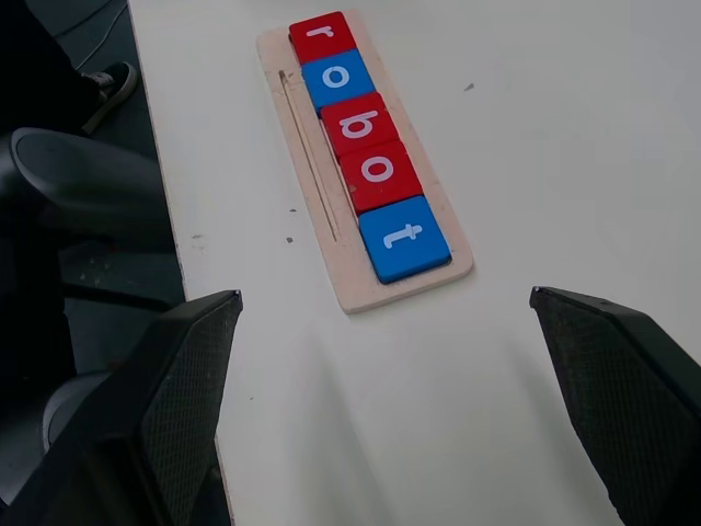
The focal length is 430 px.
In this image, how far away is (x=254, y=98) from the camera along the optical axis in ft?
0.782

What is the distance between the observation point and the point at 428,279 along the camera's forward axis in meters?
0.193

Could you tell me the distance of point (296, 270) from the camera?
203 millimetres

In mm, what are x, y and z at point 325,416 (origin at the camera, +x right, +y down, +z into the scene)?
(-6, 65, 179)

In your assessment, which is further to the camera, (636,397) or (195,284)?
(195,284)

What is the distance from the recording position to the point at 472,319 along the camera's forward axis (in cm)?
18.9

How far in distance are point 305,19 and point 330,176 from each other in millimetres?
110

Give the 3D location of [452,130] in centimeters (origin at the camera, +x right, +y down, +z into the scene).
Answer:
(5.9, -6.6, 22.6)

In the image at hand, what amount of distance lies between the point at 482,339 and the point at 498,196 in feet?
0.234

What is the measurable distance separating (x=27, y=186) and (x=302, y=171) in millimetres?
264

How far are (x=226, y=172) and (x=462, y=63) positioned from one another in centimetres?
14.2

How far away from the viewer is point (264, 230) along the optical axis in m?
0.211

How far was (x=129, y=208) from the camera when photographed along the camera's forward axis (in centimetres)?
43.0

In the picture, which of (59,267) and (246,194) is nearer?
(246,194)

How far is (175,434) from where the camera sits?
0.067 metres

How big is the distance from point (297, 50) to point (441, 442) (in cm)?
20.7

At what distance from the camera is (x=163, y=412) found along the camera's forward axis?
0.063 metres

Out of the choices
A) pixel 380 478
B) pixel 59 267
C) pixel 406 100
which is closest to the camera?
pixel 380 478

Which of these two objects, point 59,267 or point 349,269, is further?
point 59,267

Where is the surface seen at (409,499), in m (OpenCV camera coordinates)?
(0.027, 0.092, 0.166)

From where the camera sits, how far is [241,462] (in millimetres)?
175

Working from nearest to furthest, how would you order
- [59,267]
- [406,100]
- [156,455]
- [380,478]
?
[156,455] < [380,478] < [406,100] < [59,267]

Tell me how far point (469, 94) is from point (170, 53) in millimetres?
174
